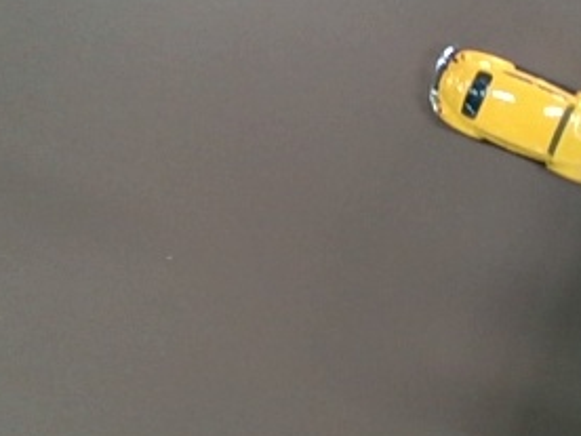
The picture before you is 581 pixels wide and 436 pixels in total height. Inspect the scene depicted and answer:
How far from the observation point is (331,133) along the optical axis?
47.9cm

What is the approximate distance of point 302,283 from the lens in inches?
19.66

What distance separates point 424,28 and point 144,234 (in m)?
0.21

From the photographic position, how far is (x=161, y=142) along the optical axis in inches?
19.54

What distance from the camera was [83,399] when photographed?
0.54m

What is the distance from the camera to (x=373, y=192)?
48.2 centimetres

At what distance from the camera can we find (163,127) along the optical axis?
1.622ft

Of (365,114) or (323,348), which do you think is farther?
(323,348)

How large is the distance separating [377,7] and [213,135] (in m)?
0.12

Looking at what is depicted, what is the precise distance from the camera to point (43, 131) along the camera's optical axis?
50.7 cm

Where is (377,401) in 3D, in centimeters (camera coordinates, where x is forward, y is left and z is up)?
(50.6, -5.5, -11.4)

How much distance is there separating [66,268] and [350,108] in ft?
0.66

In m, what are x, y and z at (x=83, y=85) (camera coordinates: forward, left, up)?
(0.497, 0.120, 0.079)

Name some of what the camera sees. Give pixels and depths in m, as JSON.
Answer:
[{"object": "car", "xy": [525, 112], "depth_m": 0.429}]

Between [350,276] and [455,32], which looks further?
[350,276]

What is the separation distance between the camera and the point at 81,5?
488 mm

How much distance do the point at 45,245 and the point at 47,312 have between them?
0.141 feet
